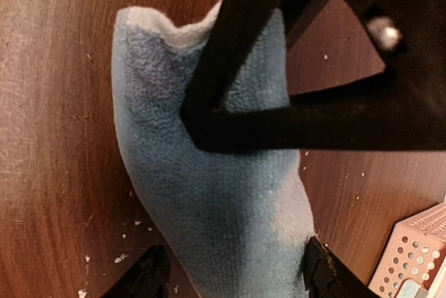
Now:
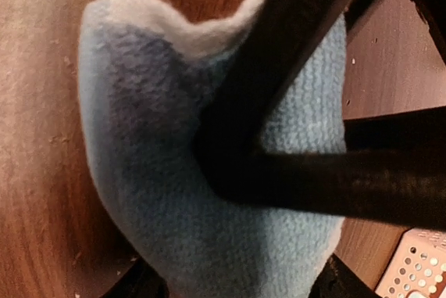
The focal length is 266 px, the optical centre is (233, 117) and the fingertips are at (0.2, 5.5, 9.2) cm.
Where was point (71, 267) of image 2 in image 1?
[84, 229]
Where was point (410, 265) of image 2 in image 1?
[402, 254]
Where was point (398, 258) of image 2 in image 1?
[391, 248]
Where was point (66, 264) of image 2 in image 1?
[79, 227]
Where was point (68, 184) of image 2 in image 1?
[86, 153]
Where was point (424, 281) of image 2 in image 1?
[417, 269]
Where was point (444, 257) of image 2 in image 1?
[435, 245]
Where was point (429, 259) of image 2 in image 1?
[420, 247]
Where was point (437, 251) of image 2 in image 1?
[427, 239]
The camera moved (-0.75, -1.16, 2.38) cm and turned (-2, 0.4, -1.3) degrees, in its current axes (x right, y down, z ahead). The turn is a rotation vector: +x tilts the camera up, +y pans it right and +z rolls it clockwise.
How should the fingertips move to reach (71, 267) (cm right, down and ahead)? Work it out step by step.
In image 1: (84, 229)
Lens distortion: too large to triangulate
Estimated depth ≈ 7.6 cm
Right of the camera ≈ -6.1 cm
Down from the camera ≈ 5.7 cm
From the fingertips = (right, down, depth) − fingertips = (-6.1, 5.7, 7.6) − (0.2, 5.5, 9.2) = (-6.3, 0.2, -1.6) cm
If I closed now, would that point be between the fingertips? no
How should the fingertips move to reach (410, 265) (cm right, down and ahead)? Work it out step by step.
In image 1: (402, 254)
Lens distortion: too large to triangulate
Estimated depth ≈ 22.3 cm
Right of the camera ≈ 20.3 cm
Down from the camera ≈ 16.9 cm
From the fingertips = (right, down, depth) − fingertips = (20.3, 16.9, 22.3) − (0.2, 5.5, 9.2) = (20.1, 11.4, 13.1) cm
If I closed now, would that point be between the fingertips? no
